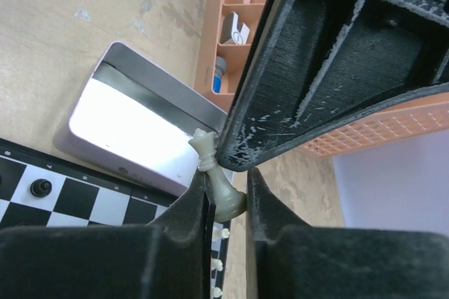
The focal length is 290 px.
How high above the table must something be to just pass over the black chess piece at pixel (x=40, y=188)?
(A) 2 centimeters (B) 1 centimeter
A
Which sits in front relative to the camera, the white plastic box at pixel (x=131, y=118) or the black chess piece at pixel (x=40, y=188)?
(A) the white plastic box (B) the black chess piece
B
